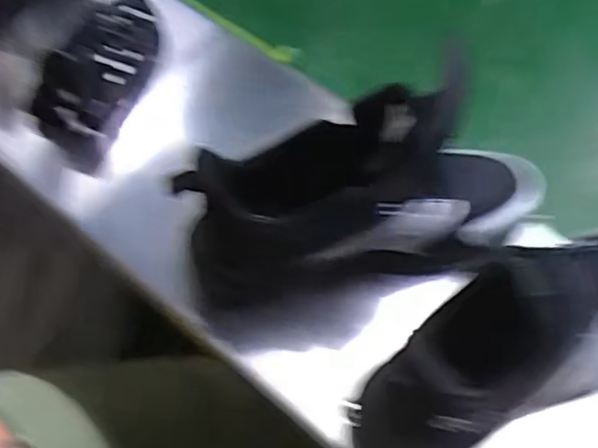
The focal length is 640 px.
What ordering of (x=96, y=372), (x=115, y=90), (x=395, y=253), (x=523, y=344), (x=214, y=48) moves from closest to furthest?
(x=523, y=344) < (x=395, y=253) < (x=115, y=90) < (x=214, y=48) < (x=96, y=372)

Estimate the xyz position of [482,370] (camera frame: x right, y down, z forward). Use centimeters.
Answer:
(9.9, 7.9, 34.5)

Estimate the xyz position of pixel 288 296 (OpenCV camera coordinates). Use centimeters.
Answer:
(-0.7, 5.1, 45.2)

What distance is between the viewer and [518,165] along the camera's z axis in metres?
0.48

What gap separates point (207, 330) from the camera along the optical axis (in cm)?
45.6

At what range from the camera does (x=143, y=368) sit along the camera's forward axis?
26.57 inches

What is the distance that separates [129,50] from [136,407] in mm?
368

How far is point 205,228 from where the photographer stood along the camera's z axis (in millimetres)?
426

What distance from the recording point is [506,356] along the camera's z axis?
13.57 inches

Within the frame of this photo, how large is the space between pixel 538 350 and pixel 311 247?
155 mm

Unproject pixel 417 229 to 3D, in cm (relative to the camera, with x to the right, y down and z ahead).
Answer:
(8.0, 0.3, 43.1)

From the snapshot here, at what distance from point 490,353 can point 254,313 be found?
176 mm

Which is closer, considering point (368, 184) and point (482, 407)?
point (482, 407)

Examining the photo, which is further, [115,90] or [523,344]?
[115,90]

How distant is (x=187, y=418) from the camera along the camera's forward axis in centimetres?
68.4

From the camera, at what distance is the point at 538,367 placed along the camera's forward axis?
0.35 m

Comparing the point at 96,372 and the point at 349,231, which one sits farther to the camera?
the point at 96,372

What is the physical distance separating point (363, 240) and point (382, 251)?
2.5cm

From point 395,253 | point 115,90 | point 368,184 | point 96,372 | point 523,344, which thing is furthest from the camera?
point 96,372

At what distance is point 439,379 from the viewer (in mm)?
337

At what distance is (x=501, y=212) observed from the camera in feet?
1.50

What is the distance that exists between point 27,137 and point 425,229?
1.081 feet

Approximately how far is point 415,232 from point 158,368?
0.36m
